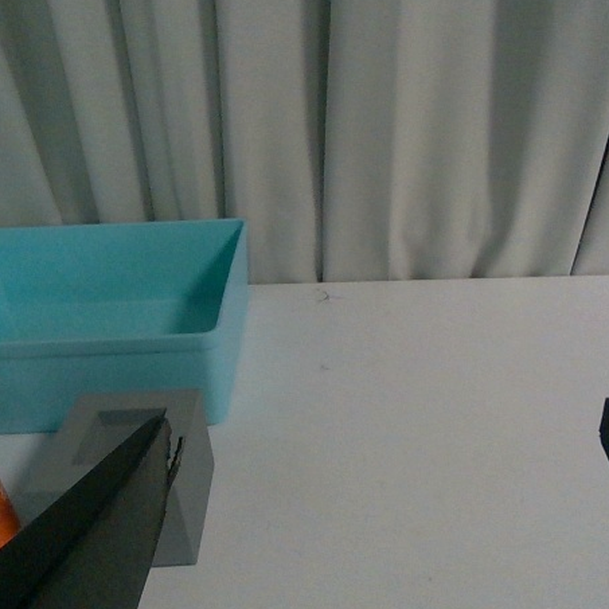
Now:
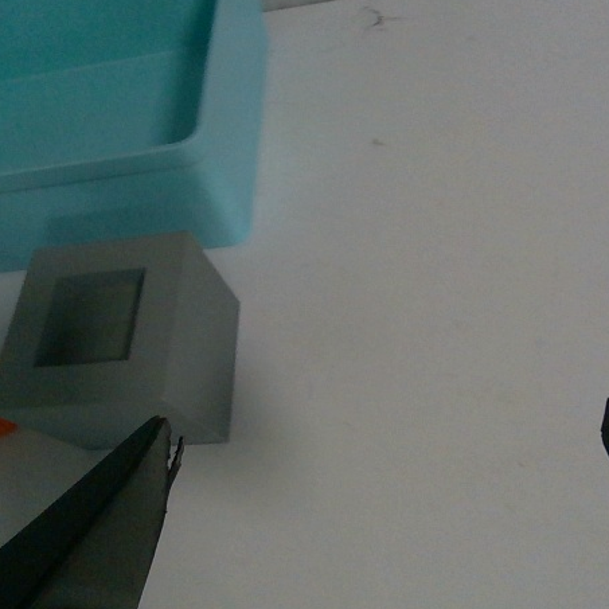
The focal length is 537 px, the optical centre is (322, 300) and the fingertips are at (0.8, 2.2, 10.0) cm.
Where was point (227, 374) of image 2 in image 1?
[202, 510]
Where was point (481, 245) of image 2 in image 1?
[396, 433]
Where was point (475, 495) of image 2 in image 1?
[394, 600]
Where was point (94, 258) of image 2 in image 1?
[128, 401]
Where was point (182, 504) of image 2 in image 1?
[149, 608]
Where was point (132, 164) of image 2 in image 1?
[166, 344]
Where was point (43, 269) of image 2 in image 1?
[88, 404]
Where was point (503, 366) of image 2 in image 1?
[413, 511]
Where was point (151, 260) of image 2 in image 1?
[171, 403]
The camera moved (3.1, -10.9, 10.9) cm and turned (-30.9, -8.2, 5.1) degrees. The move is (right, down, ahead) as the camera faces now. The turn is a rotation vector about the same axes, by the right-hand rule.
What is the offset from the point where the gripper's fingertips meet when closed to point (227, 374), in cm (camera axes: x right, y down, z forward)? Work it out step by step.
Same point in image 1: (202, 510)
Lens distortion: small
Without the rotation = (202, 510) rotated by (30.9, 8.2, -5.1) degrees = (292, 214)
Disparity in y = 214 - 374 = -160 px
Pixels from centre = 214 - 300 = -86 px
Depth = (focal length × move down - pixels from centre × move ahead) / disparity = (537 × (-10.9) - (-86) × 10.9) / (-160) = (-5853.3 - (-937.4)) / (-160) = -4915.9 / (-160) = 30.7 cm
Right of the camera = (x - centre x) × depth / focal length = (227 - 322) × 30.7 / 537 = -5.4 cm
Down from the camera = (y - centre y) × depth / focal length = (374 - 300) × 30.7 / 537 = 4.2 cm
Offset = (right, down, depth) - fingertips = (-5.4, 4.2, 30.7) - (0.8, 2.2, 10.0) = (-6.2, 2.0, 20.7) cm
Would closing now pinch that exact spot? no
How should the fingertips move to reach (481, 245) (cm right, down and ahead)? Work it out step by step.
Same point in image 1: (396, 433)
Lens distortion: small
Without the rotation = (396, 433) rotated by (30.9, 8.2, -5.1) degrees = (479, 124)
Disparity in y = 124 - 245 = -121 px
Pixels from centre = 124 - 300 = -176 px
Depth = (focal length × move down - pixels from centre × move ahead) / disparity = (537 × (-10.9) - (-176) × 10.9) / (-121) = (-5853.3 - (-1918.4)) / (-121) = -3934.9 / (-121) = 32.5 cm
Right of the camera = (x - centre x) × depth / focal length = (481 - 322) × 32.5 / 537 = 9.6 cm
Down from the camera = (y - centre y) × depth / focal length = (245 - 300) × 32.5 / 537 = -3.3 cm
Offset = (right, down, depth) - fingertips = (9.6, -3.3, 32.5) - (0.8, 2.2, 10.0) = (8.8, -5.5, 22.5) cm
Would closing now pinch that exact spot? no
